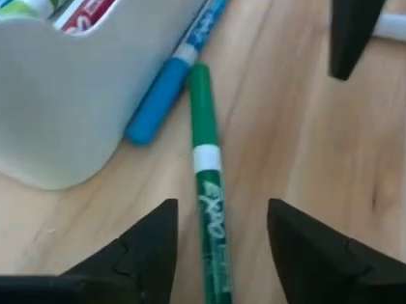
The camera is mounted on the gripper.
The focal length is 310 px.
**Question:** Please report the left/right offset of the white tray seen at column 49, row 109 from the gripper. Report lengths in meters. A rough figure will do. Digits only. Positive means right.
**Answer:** -0.05

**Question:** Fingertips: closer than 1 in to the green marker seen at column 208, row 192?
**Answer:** yes

